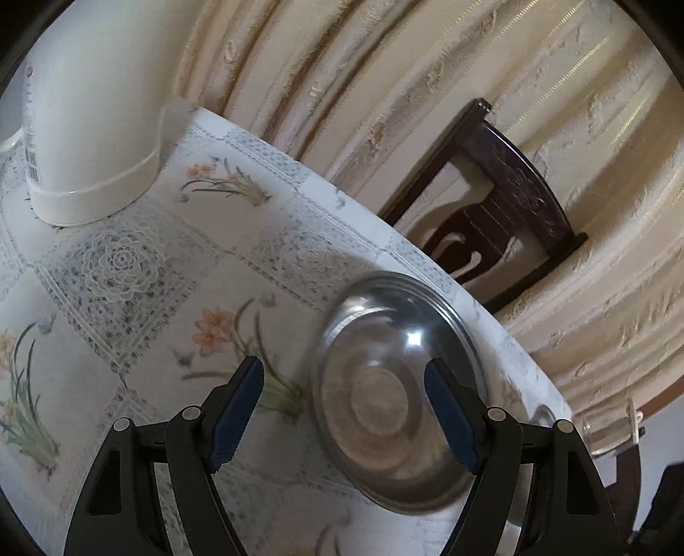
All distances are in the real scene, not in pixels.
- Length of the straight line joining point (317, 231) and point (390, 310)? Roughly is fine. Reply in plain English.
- The straight-line distance between point (317, 231) and point (390, 310) is 9 cm.
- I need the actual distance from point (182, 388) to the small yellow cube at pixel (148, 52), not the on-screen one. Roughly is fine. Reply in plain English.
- I don't see the small yellow cube anywhere in the frame.
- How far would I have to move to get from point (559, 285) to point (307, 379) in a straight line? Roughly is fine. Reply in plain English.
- In the real scene, point (559, 285) and point (307, 379) are separated by 55 cm, point to point.
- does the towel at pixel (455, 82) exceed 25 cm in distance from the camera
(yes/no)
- I'd need a view that shows the towel, and this one doesn't.
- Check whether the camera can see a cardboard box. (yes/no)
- No.
